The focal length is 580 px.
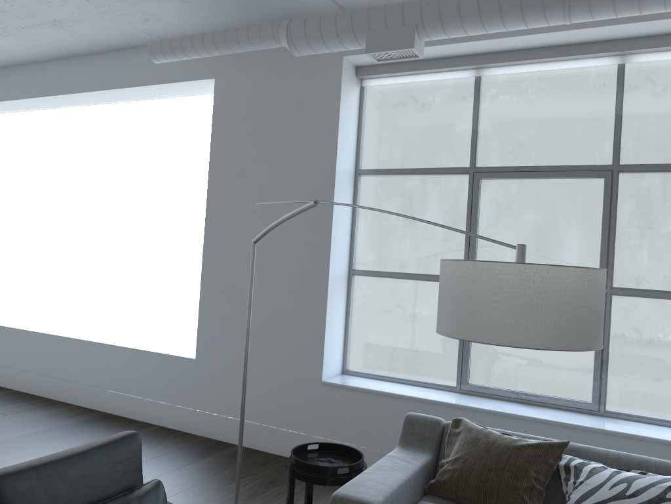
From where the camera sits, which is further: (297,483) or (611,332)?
(611,332)

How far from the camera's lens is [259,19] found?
172 inches

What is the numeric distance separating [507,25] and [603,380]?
2.21 meters

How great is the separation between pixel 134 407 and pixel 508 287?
14.2 ft

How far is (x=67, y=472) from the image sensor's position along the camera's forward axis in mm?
2050

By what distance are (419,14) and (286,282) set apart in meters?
2.08

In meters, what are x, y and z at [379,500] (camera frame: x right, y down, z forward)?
(0.17, 0.96, 2.26)

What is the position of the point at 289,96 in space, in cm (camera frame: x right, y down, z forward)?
(-34, -117, 440)

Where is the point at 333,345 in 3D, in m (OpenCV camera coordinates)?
(-0.02, 0.69, 4.29)

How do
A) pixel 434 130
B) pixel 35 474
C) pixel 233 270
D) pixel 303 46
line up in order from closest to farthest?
pixel 35 474 → pixel 303 46 → pixel 233 270 → pixel 434 130

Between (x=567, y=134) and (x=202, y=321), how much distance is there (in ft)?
56.5

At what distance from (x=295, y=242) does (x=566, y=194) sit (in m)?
16.4

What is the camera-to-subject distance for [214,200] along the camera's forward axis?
4.67 meters

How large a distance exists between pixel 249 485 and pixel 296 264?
5.06 feet

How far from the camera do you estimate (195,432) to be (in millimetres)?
4635

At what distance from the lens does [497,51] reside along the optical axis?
3.92m

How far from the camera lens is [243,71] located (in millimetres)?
4607

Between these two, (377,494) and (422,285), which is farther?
(422,285)

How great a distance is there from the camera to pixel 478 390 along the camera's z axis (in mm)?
3973

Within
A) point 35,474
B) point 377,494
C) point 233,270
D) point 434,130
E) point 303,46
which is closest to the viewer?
point 35,474

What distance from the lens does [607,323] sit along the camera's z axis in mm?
3637

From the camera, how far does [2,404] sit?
16.8 feet

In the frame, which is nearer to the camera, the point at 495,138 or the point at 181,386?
the point at 181,386
